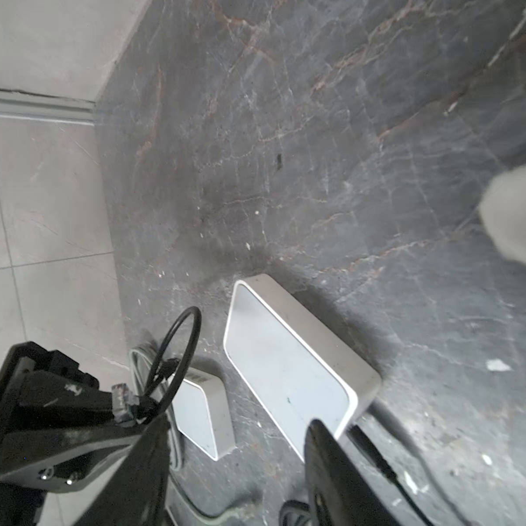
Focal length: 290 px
The approach depth from the fingertips to the black power lead @ (361, 441) is about 1.3 inches.
The side of the gripper that the black power lead @ (361, 441) is on is the right.
